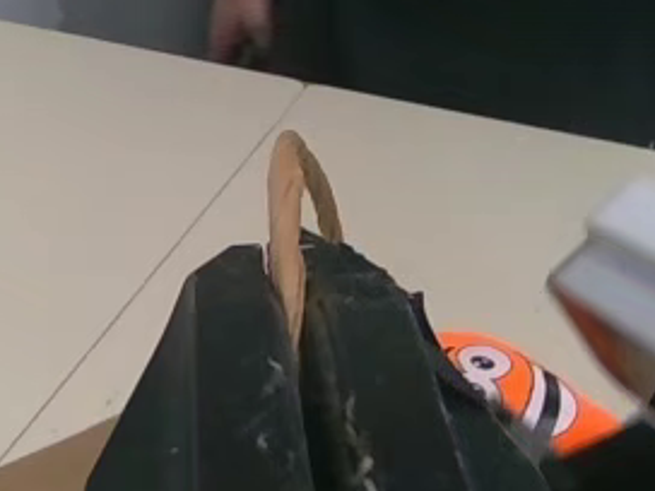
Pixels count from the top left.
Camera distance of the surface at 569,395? 0.372 m
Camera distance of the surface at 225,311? 0.075 m
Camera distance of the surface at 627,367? 0.167 m
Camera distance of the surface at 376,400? 0.067 m
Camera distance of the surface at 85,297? 0.451 m
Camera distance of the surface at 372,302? 0.078 m
